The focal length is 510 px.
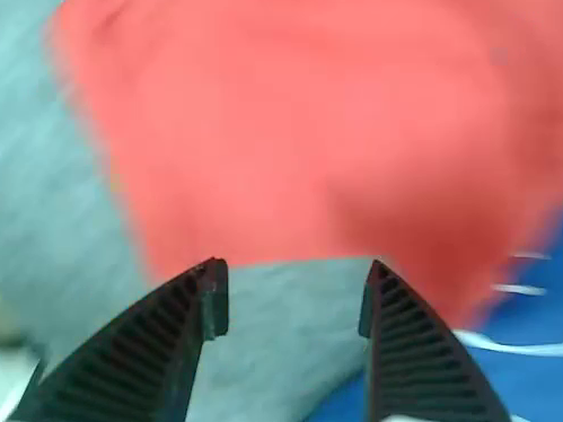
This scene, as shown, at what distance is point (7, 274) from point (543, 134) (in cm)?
20.5

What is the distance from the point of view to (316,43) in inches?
6.23

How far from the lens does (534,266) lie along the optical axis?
17.6cm

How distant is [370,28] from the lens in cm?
15.6

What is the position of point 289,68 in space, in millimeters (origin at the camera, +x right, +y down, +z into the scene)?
(3, -46, 162)

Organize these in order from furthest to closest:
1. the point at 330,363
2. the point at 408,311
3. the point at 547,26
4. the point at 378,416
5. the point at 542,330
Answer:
the point at 330,363, the point at 542,330, the point at 547,26, the point at 408,311, the point at 378,416

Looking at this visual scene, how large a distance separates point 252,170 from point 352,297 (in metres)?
0.067

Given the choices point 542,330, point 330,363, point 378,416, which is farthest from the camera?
point 330,363

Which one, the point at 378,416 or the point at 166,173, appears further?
the point at 166,173

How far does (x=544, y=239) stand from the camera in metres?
0.176

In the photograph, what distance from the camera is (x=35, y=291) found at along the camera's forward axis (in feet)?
0.678

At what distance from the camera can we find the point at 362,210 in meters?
0.186

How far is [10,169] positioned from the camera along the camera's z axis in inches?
7.09

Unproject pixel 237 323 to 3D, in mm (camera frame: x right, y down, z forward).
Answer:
(-18, 47, 213)

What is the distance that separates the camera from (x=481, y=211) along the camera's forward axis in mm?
185

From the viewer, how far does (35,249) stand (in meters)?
0.197

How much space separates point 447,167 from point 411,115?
2.3 centimetres

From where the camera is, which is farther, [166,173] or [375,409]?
[166,173]

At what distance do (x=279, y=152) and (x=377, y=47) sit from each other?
47 millimetres

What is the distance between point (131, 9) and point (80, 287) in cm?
11.2

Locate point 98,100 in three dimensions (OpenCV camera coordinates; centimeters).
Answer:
(-6.1, -3.7, 16.7)

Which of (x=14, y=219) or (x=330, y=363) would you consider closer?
(x=14, y=219)

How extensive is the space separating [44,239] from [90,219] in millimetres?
22
